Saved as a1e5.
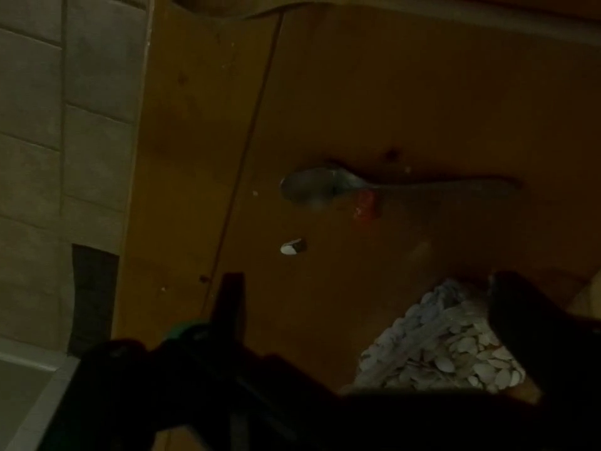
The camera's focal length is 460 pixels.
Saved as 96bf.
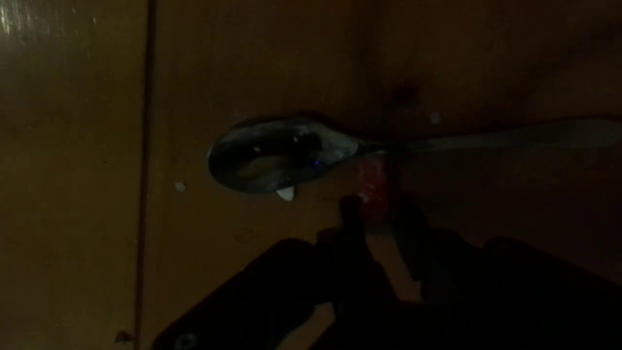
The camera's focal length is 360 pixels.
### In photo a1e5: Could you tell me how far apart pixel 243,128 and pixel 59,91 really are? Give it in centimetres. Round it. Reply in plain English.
I get 108cm.

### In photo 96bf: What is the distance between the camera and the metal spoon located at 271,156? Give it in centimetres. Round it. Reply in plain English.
14cm or so.

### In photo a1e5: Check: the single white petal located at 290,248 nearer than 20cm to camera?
no

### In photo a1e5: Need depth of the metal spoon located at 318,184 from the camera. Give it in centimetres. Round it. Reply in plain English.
Maybe 35cm.

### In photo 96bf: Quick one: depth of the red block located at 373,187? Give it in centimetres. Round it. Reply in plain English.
16cm or so.

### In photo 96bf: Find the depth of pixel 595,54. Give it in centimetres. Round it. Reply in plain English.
I'd say 14cm.

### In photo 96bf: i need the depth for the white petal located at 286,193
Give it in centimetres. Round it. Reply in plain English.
16cm or so.

